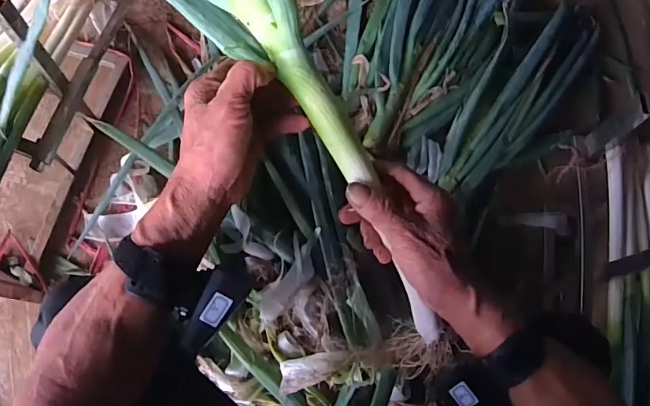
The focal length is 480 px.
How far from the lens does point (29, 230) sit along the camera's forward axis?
0.806 meters

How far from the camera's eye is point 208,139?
0.328 meters

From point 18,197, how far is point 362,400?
75.5cm

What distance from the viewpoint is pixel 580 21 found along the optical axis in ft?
3.419

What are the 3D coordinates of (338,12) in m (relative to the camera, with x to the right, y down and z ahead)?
(0.038, -0.381, 0.929)

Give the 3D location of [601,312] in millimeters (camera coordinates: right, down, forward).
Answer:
(467, 198, 696)

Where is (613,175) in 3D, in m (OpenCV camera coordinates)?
(0.507, -0.021, 0.731)

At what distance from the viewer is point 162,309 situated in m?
0.332

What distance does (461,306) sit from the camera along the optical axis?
0.366 meters

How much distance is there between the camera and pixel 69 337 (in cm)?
30.2

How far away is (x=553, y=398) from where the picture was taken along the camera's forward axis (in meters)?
0.326

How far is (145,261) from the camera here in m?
0.316

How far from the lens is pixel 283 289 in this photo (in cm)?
72.8
